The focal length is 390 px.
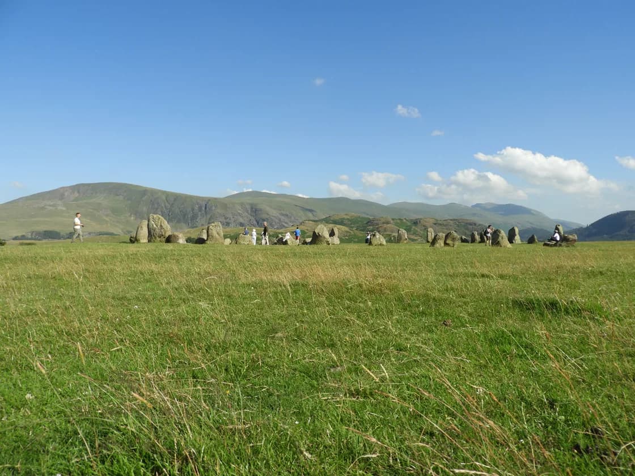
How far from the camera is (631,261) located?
18.2 m

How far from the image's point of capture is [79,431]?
11.8ft

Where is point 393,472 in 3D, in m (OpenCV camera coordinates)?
(0.66, 2.05, 3.39)

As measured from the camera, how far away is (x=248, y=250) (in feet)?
84.7

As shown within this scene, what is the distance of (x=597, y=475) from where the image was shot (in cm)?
317

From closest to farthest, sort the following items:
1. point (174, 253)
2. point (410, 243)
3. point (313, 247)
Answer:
point (174, 253)
point (313, 247)
point (410, 243)

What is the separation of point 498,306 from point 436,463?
22.4ft

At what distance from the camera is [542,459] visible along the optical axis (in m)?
3.32

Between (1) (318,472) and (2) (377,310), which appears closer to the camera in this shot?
(1) (318,472)

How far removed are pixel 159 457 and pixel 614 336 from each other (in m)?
6.99

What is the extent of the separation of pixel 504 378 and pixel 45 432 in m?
5.45

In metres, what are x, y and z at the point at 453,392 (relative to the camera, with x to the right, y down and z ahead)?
(1.56, 1.77, 4.43)

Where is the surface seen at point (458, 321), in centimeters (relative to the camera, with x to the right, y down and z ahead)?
(291, 171, 798)

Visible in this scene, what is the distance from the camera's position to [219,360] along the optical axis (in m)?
6.14

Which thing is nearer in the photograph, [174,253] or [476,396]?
[476,396]

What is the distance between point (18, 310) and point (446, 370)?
987 cm

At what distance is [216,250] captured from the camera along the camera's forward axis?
2569 centimetres

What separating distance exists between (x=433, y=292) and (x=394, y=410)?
21.7 ft

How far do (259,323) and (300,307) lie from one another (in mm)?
1537

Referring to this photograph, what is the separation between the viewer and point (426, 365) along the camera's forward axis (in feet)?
18.4

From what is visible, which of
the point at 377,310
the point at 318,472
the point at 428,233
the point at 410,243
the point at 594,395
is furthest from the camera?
the point at 428,233

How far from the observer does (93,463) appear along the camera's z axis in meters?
3.53

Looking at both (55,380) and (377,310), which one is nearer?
(55,380)
